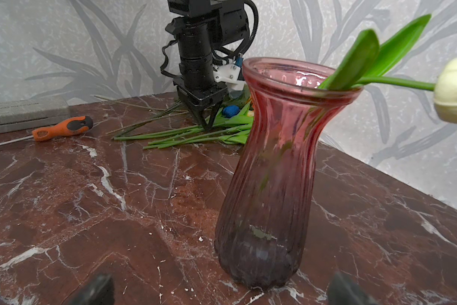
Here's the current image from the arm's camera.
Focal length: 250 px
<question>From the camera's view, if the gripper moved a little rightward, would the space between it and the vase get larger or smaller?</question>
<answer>Smaller.</answer>
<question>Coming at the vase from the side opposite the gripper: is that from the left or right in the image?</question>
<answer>Right.</answer>
